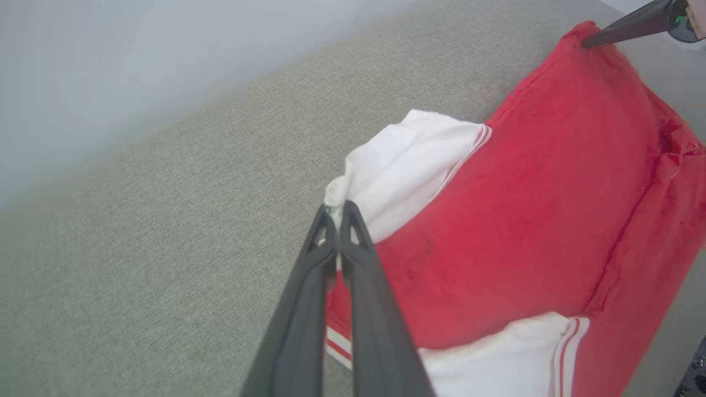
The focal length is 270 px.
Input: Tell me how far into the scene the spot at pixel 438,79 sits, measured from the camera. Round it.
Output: It's 13 inches away.
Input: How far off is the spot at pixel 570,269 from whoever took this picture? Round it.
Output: Close to 9 inches.
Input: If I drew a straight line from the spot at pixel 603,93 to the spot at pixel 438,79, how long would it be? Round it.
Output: I get 8 inches.
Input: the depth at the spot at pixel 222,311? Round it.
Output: 8 inches from the camera.
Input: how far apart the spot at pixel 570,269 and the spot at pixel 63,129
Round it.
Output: I get 25 inches.
